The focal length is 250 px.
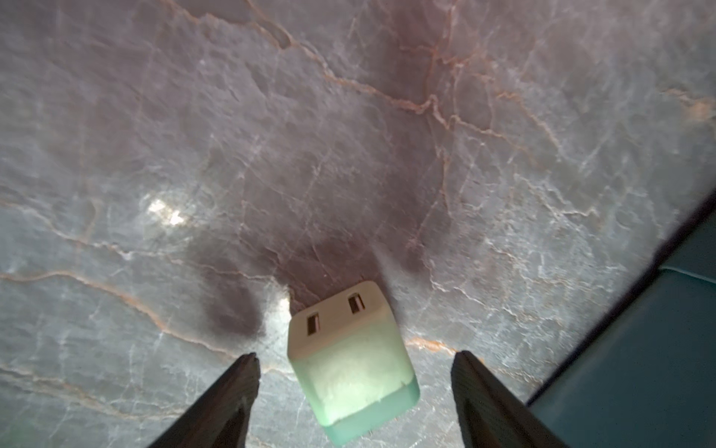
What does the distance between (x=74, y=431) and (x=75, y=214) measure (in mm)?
86

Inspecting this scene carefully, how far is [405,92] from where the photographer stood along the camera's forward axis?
3.74 inches

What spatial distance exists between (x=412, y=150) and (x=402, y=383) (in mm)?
84

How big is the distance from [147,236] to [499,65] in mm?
146

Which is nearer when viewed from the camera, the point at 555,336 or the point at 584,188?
the point at 584,188

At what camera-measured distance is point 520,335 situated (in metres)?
0.143

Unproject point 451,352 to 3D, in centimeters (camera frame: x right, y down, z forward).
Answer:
(5.2, 6.6, 13.5)

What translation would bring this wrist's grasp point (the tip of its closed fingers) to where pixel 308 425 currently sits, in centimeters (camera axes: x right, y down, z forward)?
(-2.3, 4.6, 3.1)

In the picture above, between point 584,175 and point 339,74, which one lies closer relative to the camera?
point 339,74

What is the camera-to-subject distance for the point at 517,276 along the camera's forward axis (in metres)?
0.131

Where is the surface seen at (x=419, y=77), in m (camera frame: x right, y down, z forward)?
(0.024, -0.051, 0.095)

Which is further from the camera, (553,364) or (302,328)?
(553,364)

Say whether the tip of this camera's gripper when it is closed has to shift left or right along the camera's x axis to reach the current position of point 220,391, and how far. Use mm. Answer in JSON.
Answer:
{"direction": "left", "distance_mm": 39}

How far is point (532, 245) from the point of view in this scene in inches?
5.04

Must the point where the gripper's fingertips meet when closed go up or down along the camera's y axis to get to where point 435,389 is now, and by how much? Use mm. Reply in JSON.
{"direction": "down", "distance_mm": 37}

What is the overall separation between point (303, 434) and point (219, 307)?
7.9cm

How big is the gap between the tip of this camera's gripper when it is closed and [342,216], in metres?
0.053

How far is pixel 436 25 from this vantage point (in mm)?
91

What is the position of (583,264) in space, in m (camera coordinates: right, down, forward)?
(0.127, 0.022, 0.140)

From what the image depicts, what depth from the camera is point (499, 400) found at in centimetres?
6.9

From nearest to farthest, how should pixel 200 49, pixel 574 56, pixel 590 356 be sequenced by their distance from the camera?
pixel 200 49 → pixel 574 56 → pixel 590 356

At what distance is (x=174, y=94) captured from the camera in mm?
80

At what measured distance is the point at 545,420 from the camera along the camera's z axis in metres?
0.149

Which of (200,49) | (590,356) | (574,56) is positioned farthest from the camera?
(590,356)

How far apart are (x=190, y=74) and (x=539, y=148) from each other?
14.1cm

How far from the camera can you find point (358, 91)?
9.1cm

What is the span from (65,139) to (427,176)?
0.402 feet
